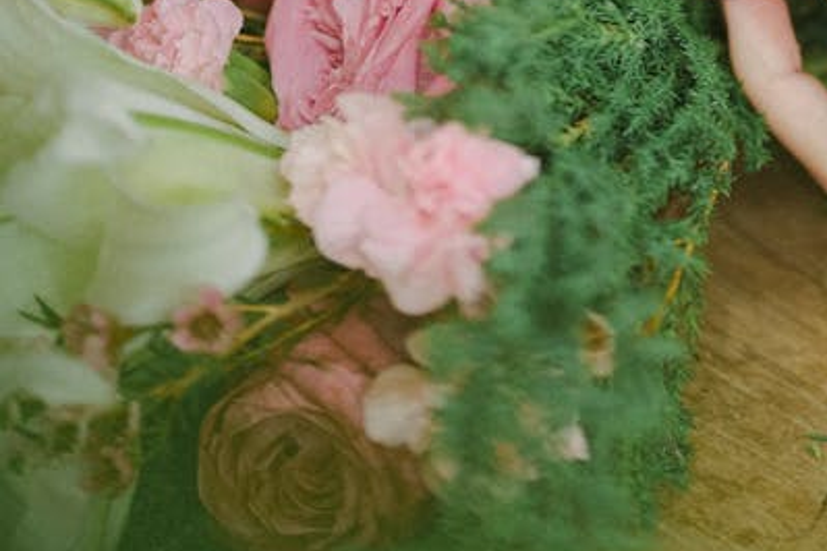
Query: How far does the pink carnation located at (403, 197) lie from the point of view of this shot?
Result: 60.5 cm
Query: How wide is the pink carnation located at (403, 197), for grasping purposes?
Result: 4.4 cm
